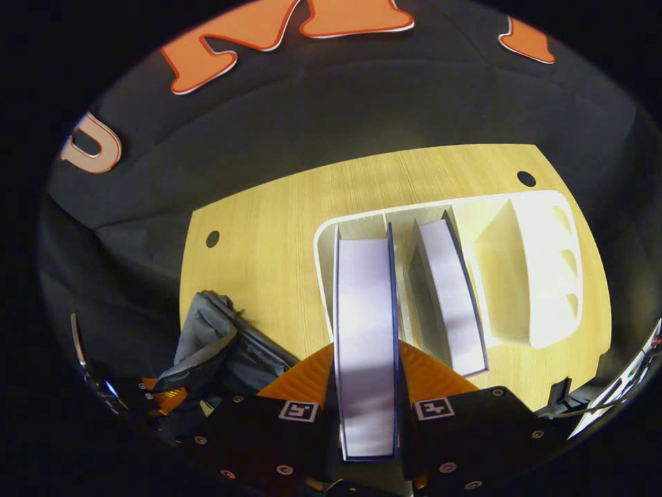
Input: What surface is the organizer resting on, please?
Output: A light wood-look tabletop
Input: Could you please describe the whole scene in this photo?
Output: A gripper with orange fingers is holding a thick book or binder-like object with dark covers over a white divided organizer. A similar object stands in one of the organizer's compartments, and a dark grey fabric item lies to the left. Black cloth surrounds the area, with large orange letters near the top.
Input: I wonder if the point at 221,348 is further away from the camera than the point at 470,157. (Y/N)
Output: N
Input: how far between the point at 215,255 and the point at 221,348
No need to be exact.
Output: approx. 28 cm
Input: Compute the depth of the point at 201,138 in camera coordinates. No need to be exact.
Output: approx. 33 cm
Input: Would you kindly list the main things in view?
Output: Two book-like objects, a white organizer, dark grey fabric, orange letters, a gripper
